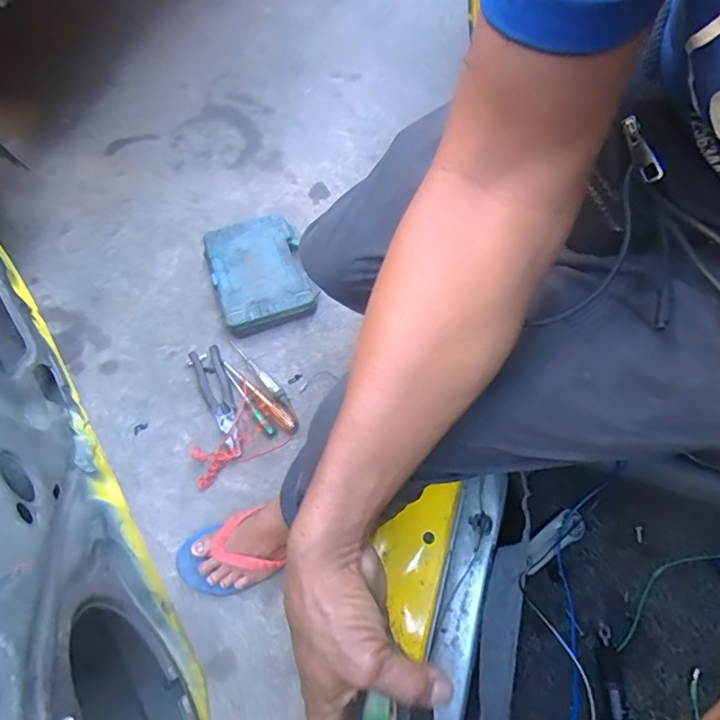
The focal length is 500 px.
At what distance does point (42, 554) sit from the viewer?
33.6 cm

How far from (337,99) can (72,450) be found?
42.42 inches

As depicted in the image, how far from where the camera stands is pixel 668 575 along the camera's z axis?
0.557m

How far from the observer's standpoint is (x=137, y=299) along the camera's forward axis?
3.313 ft

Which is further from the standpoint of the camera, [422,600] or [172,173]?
[172,173]

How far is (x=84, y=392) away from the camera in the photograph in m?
0.922

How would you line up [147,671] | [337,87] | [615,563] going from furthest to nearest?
[337,87] → [615,563] → [147,671]

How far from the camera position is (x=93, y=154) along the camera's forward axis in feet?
3.856

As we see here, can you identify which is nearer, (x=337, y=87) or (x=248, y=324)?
(x=248, y=324)

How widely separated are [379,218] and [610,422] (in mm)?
307

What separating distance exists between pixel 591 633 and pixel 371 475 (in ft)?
1.335

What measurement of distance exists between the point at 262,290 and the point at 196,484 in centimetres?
36.7

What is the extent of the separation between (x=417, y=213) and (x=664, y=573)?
20.49 inches

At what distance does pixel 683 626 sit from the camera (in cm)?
53.3

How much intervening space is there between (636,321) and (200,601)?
0.730 meters

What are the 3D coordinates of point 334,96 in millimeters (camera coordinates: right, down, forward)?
(-63, -659, 1257)

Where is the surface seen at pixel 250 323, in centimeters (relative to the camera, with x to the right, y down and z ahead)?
(-20.1, -6.7, 92.2)

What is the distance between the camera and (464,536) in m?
0.508

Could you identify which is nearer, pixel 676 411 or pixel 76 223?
pixel 676 411

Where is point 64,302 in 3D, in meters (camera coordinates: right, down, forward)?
(-0.596, -0.116, 1.015)

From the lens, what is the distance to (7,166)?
1.014 metres

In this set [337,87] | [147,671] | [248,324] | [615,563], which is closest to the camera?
[147,671]

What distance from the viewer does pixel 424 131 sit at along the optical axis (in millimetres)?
505
